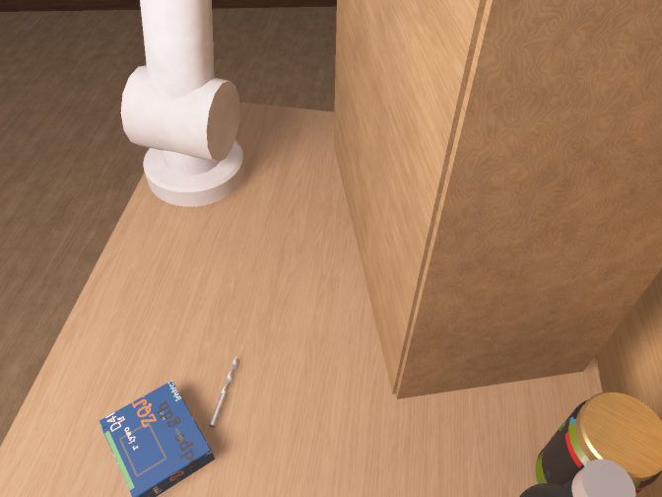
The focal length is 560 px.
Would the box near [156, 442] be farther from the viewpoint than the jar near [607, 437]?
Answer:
yes
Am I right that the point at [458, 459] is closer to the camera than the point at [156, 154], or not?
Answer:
yes
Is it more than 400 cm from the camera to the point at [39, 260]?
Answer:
no
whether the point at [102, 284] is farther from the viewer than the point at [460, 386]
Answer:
yes
